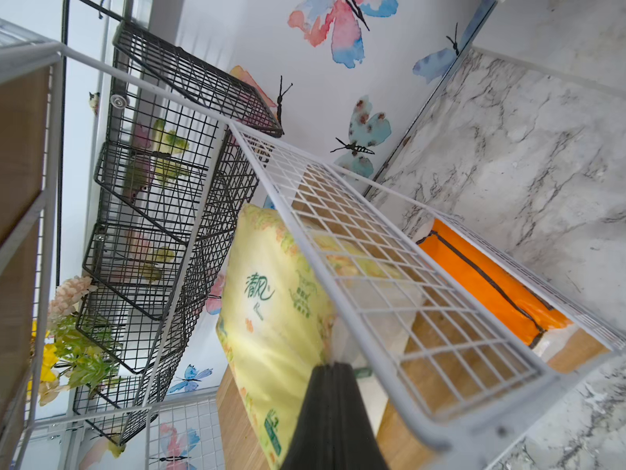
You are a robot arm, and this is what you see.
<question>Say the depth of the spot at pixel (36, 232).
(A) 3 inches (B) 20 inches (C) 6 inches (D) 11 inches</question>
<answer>C</answer>
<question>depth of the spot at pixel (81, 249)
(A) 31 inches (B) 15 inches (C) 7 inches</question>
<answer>B</answer>
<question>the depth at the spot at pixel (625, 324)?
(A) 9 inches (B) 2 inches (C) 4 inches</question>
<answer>A</answer>
